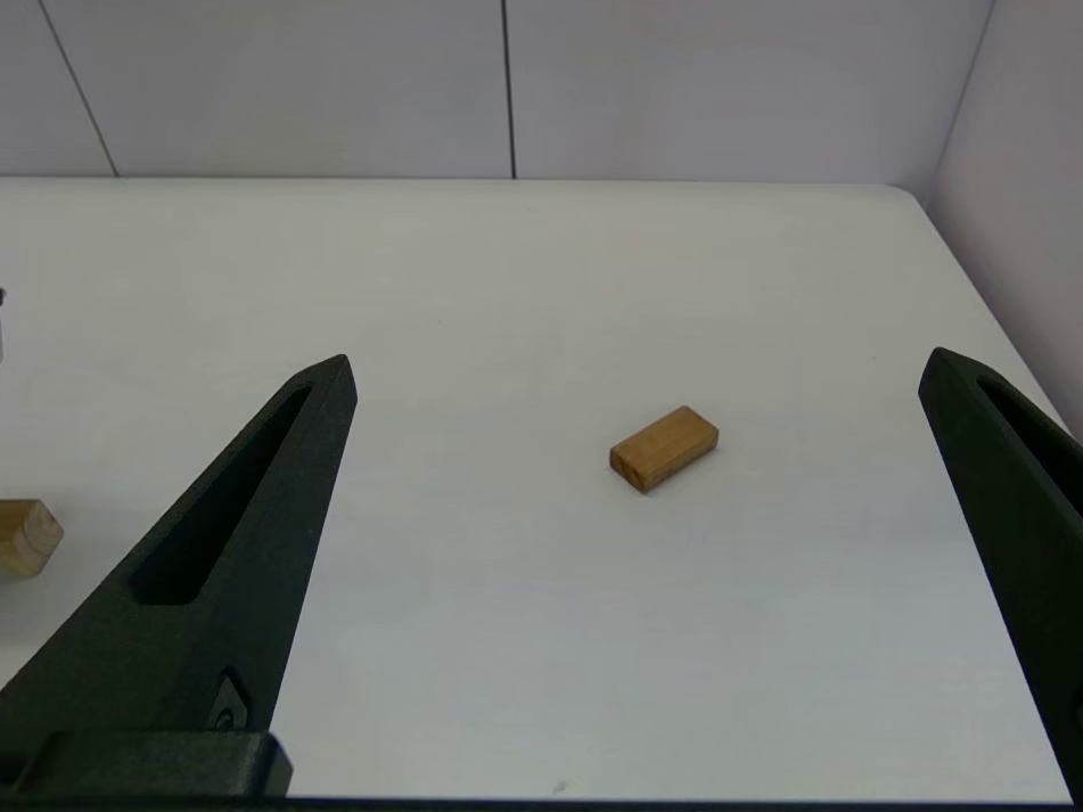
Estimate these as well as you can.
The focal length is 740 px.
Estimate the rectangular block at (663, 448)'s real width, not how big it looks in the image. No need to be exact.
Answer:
Around 0.03 m across.
